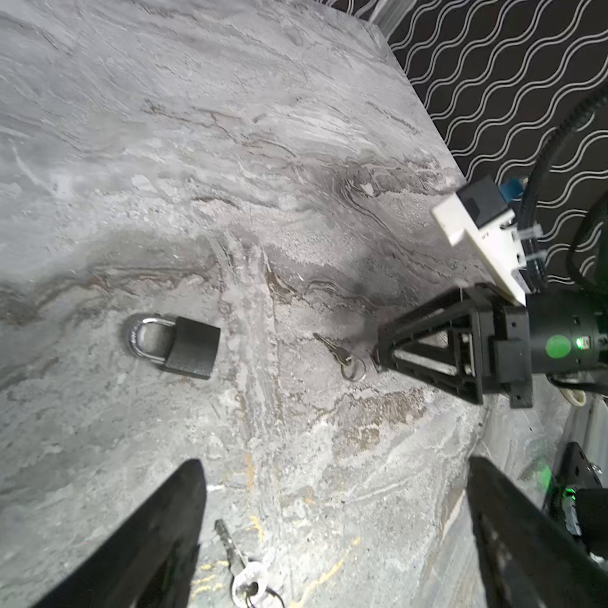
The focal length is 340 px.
the dark padlock at (190, 359) L/R ... Left
